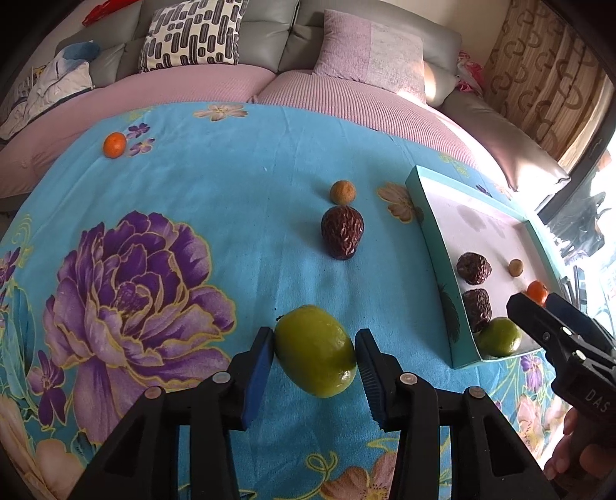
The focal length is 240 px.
1. Quick one: the green fruit at column 315, row 350 wider than 2 centimeters?
Yes
2. is the dark wrinkled date left or right of the flowered blue cloth at column 216, row 215 in this picture?
right
3. Pretend the robot grabs the flowered blue cloth at column 216, row 215 and brings it to the small tan fruit at column 342, row 191. Does the gripper carry it left or right in the frame?
right
4. Which direction on screen, down or up, brings the flowered blue cloth at column 216, row 215 to the green fruit at column 315, row 350?
down
5. From the camera's view, to reach the green fruit at column 315, row 350, which way must the flowered blue cloth at column 216, row 215 travel horizontally?
right
6. When the flowered blue cloth at column 216, row 215 is moved over to the green fruit at column 315, row 350, does it end up farther from the camera or closer to it?
closer
